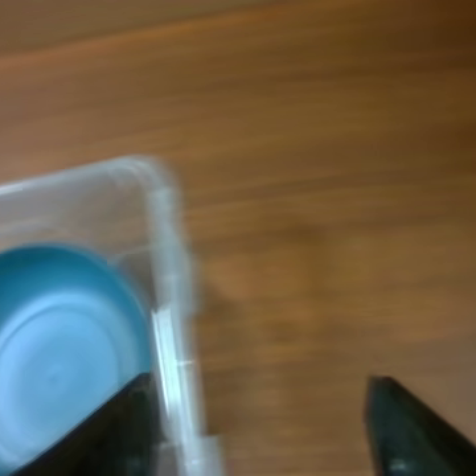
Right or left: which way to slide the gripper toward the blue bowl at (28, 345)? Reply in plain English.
To grasp the blue bowl at (28, 345), the jaws have to slide left.

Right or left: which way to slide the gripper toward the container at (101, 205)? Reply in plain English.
To grasp the container at (101, 205), the jaws have to slide left.

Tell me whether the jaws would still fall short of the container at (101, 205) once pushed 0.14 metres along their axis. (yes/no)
yes

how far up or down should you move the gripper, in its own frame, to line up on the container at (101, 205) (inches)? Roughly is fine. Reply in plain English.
The TCP, moving up or down in the end effector's frame to center on the container at (101, 205), needs to go 3 inches down.

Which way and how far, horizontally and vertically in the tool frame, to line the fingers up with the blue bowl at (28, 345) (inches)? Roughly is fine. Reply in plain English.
To center the blue bowl at (28, 345) on the tool axis, the gripper moves 8 inches left and 7 inches down.

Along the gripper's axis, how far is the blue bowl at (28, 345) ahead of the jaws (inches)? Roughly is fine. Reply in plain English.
Moving straight along its axis, the tool tip reaches the level of the blue bowl at (28, 345) after 9 inches.

